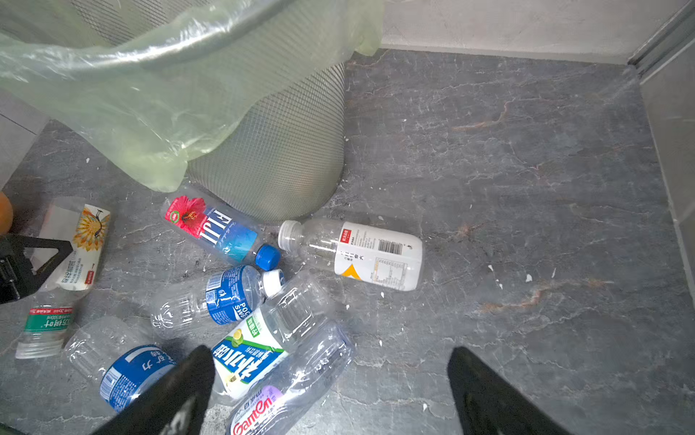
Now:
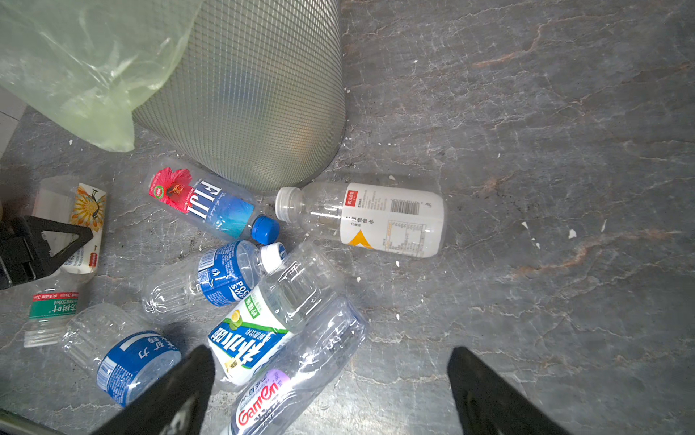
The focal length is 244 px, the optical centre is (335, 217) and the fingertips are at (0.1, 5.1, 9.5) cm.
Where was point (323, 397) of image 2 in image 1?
[309, 416]
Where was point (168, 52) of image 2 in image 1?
[222, 132]
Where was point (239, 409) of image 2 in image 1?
[234, 421]
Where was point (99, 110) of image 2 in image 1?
[160, 164]
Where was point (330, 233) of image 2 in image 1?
[324, 263]
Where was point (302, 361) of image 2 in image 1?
[294, 378]
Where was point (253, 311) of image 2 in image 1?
[254, 331]
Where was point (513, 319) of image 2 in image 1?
[479, 349]
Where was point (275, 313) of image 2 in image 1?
[273, 333]
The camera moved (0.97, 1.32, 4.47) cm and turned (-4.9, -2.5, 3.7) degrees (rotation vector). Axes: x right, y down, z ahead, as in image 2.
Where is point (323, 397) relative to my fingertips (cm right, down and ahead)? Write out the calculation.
Match in image 1: (309, 416)
Lens distortion: small, but non-square pixels can throw off triangulation
Estimated depth: about 27.6 cm
Right of the camera: about -1.4 cm
Down from the camera: about 19.0 cm
Offset = (right, down, depth) - fingertips = (-1.4, 19.0, 27.6) - (0.1, 5.1, 9.5) = (-1.5, 13.9, 18.1) cm
Between the fingers? no
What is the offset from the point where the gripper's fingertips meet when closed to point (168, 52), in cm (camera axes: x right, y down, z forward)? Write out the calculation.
Match in image 1: (222, 132)
Lens distortion: small
Corrected for the turn = (222, 132) rotated by (4.9, 2.5, -3.7) degrees = (225, 117)
Parallax in y = 117 - 52 = 65 px
Pixels from centre = 117 - 217 = -100 px
Depth = (focal length * move down - pixels from centre * move ahead) / parallax = (244 * 1.32 - (-100) * 4.47) / 65 = (322.08 - (-447)) / 65 = 769.08 / 65 = 11.8 cm
Right of the camera: about -8.1 cm
Down from the camera: about -7.5 cm
Offset = (right, down, depth) - fingertips = (-8.1, -7.5, 11.8) - (0.1, 5.1, 9.5) = (-8.2, -12.6, 2.3) cm
Between the fingers? no
